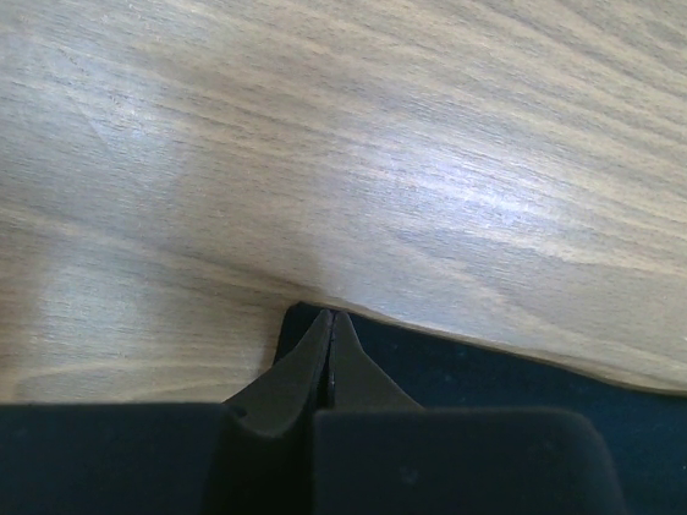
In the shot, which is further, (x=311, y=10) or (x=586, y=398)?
(x=586, y=398)

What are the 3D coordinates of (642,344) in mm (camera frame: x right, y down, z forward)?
(126, 37, 197)

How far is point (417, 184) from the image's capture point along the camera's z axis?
0.157 m

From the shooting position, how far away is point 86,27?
4.94 inches

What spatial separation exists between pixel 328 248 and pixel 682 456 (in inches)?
7.89

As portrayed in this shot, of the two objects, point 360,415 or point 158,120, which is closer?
point 360,415

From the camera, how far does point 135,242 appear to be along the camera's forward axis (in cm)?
14.3

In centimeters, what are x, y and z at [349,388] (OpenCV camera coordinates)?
(0.1, 2.4, 8.7)

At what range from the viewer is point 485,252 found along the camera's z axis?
0.555 feet

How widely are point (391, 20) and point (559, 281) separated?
0.111 m

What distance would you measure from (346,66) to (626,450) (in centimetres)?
20.2

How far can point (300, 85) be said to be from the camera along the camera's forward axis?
0.461 feet

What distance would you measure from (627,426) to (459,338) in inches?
3.81

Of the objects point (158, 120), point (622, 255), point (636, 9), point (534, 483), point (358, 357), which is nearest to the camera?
point (534, 483)

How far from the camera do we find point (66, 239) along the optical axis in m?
0.138

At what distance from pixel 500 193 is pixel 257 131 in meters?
0.084

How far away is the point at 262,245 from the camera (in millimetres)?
151

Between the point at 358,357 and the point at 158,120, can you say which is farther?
the point at 158,120

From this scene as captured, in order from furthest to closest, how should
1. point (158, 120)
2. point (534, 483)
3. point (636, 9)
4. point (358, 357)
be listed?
point (636, 9) > point (158, 120) > point (358, 357) > point (534, 483)

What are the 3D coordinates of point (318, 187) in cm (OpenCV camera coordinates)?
(-0.8, -2.2, 15.0)

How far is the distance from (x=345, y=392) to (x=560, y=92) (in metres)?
0.130

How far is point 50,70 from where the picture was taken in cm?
12.6

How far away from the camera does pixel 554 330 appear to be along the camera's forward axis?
0.608ft
